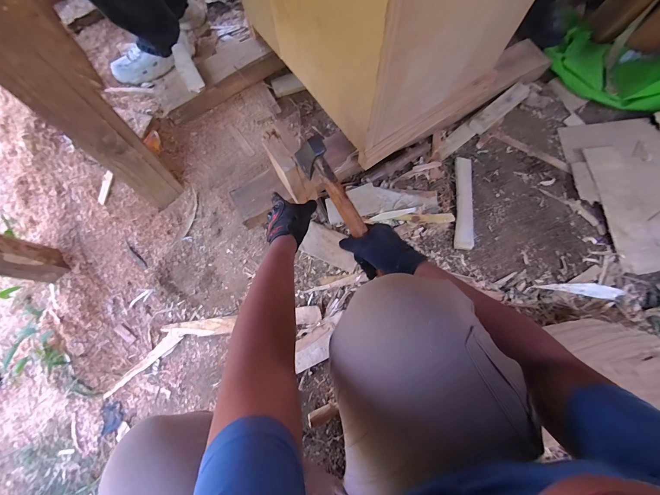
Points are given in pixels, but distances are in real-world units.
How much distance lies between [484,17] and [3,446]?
195.6 cm

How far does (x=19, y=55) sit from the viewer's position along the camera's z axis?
47.6cm

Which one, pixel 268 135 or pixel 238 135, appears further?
pixel 238 135

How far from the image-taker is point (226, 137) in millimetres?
949

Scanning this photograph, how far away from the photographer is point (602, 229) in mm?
802

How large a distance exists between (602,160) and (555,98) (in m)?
0.255

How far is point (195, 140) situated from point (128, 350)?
2.401 ft

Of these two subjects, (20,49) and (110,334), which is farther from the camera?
(110,334)

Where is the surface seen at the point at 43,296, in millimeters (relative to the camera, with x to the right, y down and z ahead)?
(-1119, 190, 1122)

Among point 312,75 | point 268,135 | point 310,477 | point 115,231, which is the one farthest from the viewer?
point 115,231

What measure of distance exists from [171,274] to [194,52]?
31.62 inches

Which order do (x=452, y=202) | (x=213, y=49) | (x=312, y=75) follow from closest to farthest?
1. (x=312, y=75)
2. (x=452, y=202)
3. (x=213, y=49)

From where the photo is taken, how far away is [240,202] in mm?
805

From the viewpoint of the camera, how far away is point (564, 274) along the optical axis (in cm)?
78.0

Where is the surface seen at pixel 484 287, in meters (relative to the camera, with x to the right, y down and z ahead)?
(0.413, 0.106, 0.774)

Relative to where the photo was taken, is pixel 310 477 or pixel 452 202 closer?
pixel 310 477

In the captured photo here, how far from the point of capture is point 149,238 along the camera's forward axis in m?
0.956

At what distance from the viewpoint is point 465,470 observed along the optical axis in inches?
11.82

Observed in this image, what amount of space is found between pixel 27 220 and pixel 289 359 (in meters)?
1.436

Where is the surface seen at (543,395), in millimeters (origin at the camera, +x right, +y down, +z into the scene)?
(268, 186, 364)

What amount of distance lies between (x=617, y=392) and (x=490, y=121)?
2.614 ft

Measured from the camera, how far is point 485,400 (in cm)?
30.7

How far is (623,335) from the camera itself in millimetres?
590
